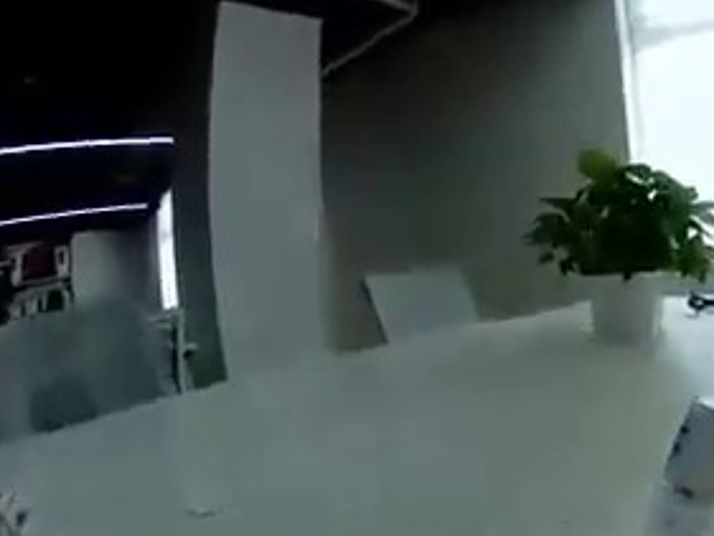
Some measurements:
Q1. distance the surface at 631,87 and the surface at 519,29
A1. ~715 mm

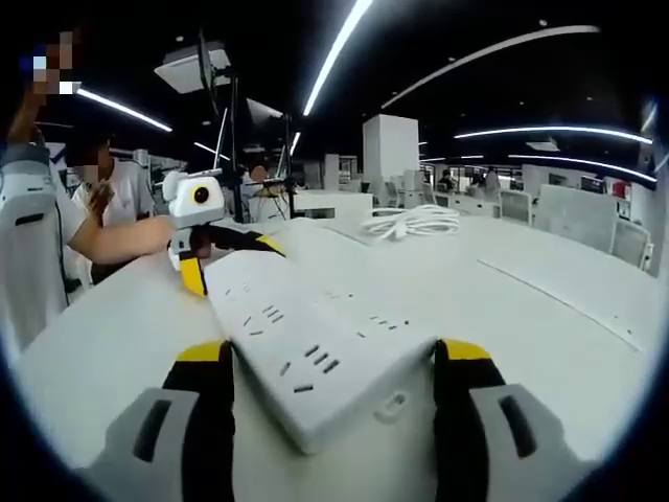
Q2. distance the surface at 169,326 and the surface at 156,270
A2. ~174 mm

